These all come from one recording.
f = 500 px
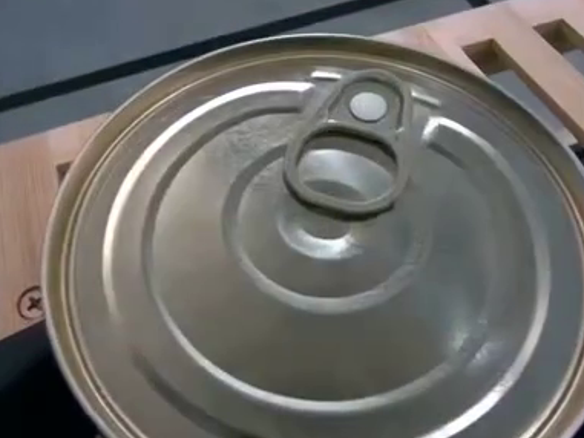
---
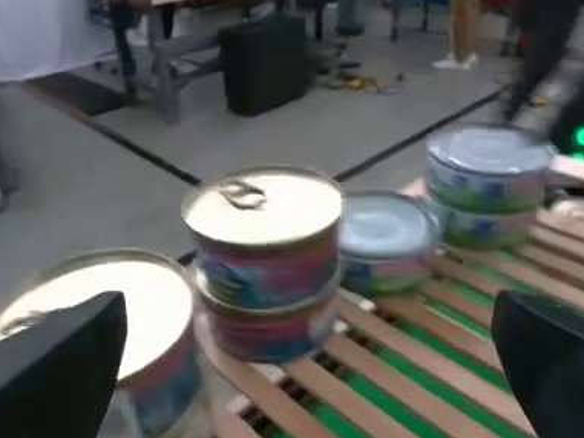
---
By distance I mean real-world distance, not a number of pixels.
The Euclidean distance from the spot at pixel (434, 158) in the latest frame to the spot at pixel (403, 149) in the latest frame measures 263 centimeters.
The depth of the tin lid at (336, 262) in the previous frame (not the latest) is 8 centimeters.
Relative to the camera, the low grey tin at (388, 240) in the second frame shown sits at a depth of 32 centimeters.
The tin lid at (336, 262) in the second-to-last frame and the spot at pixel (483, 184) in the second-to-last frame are 3 centimeters apart.
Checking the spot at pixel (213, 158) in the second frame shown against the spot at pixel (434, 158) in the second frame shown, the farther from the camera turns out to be the spot at pixel (213, 158) in the second frame shown.
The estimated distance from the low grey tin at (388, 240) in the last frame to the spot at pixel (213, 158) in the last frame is 270 centimeters.
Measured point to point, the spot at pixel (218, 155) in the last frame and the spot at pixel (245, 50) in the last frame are 77 centimeters apart.
